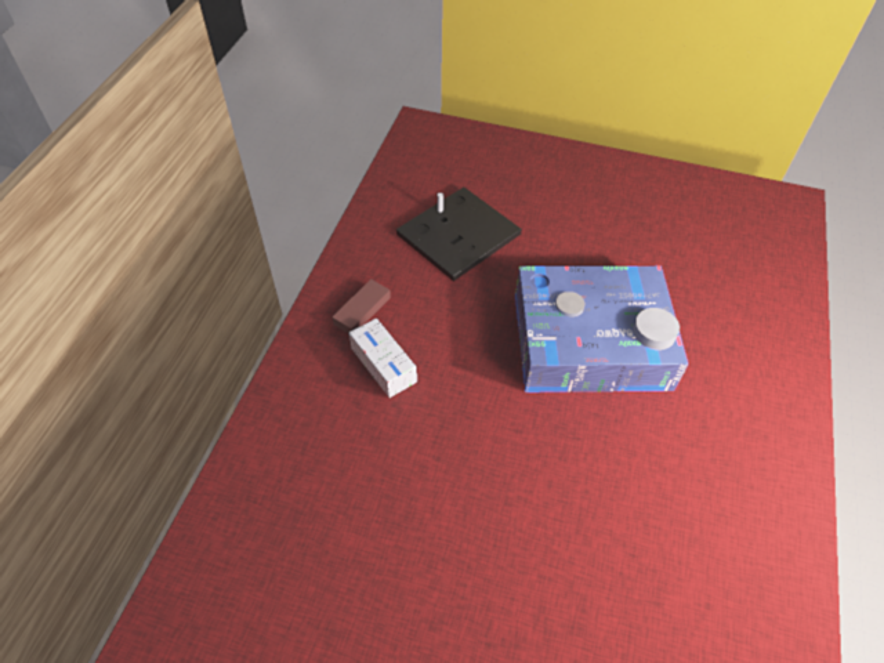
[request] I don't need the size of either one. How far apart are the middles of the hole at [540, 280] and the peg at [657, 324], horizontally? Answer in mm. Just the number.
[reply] 146
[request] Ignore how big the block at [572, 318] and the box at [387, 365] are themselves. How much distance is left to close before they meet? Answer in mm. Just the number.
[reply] 127
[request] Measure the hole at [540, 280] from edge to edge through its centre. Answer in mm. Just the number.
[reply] 24
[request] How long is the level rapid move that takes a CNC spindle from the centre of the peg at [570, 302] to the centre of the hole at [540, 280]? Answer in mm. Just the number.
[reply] 50
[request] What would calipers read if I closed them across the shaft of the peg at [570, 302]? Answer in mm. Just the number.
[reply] 33
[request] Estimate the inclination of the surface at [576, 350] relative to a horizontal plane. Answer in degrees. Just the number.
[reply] 0
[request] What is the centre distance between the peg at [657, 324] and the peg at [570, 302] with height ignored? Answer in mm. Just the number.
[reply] 100
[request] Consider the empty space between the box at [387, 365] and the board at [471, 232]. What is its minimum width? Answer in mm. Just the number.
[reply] 128
